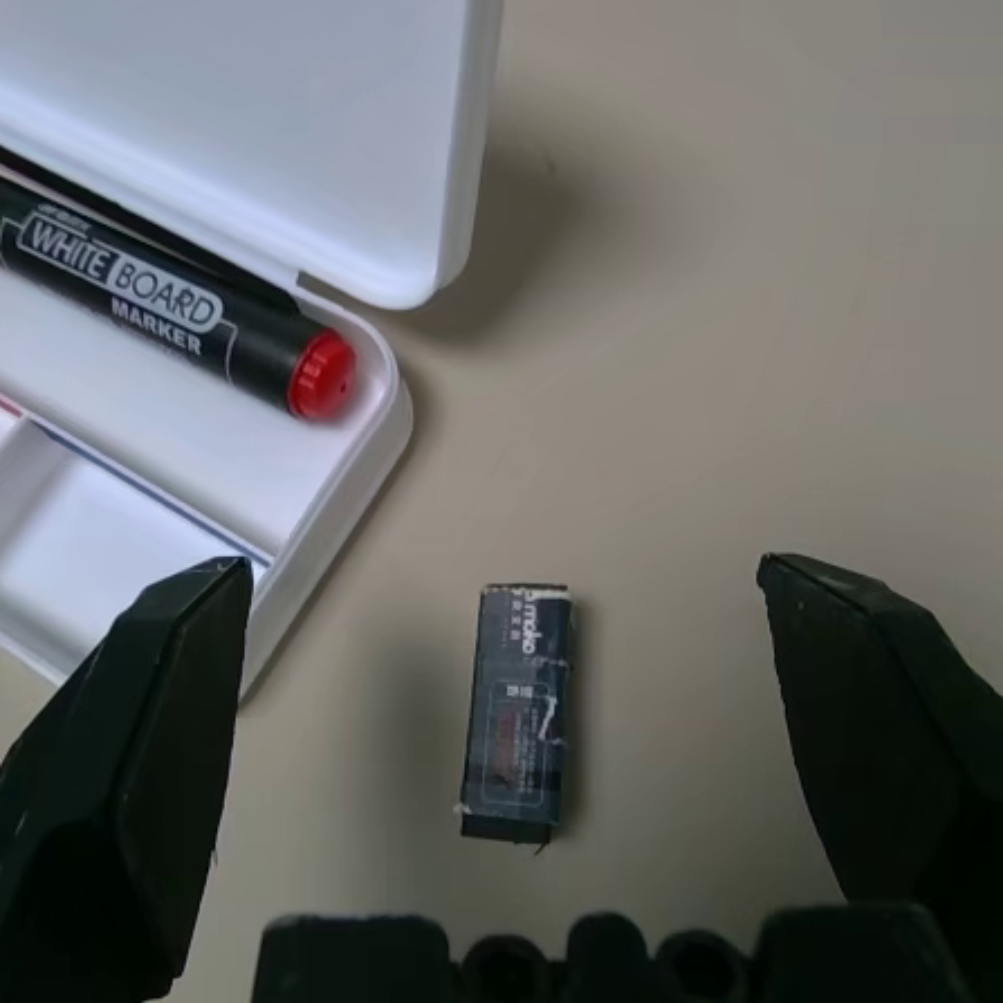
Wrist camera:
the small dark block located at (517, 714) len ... 4.1cm.
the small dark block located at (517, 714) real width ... 1.6cm.
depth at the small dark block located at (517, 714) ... 14.4cm.
